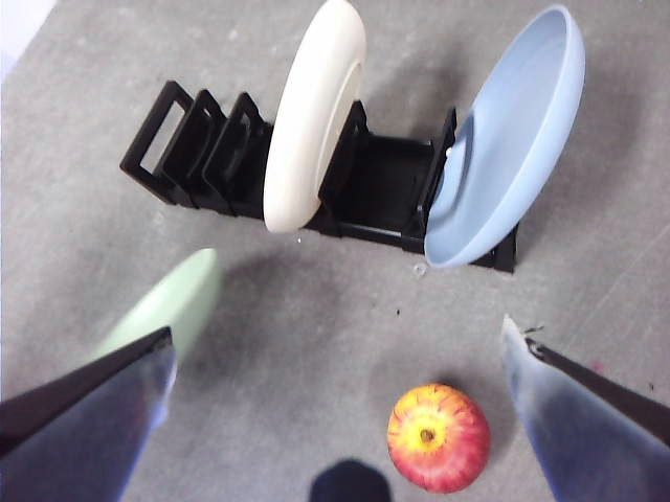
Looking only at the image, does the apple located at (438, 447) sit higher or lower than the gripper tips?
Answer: Lower
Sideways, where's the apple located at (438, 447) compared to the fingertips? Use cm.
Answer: Right by 1.3 cm
